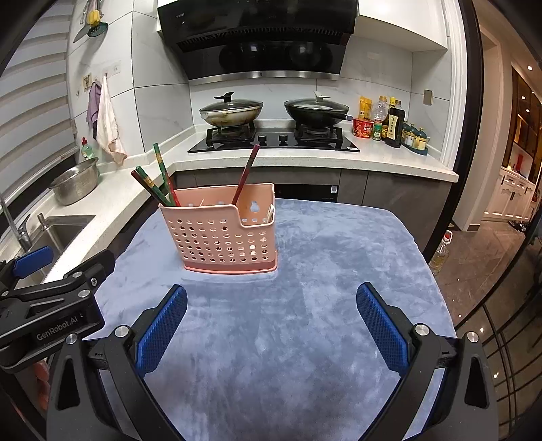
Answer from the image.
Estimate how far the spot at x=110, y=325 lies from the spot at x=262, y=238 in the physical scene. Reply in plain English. Around 0.326 m, point to point.
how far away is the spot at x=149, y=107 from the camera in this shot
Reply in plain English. Roughly 0.705 m.
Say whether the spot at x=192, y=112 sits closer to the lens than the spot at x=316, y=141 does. No.
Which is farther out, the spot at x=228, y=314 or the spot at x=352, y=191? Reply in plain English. It would be the spot at x=352, y=191.
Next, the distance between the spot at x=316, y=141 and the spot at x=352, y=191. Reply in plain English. Looks like 0.289 m.
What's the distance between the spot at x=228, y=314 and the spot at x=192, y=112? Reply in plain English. 1.309 m
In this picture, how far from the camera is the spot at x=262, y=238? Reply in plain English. That's 0.337 m.
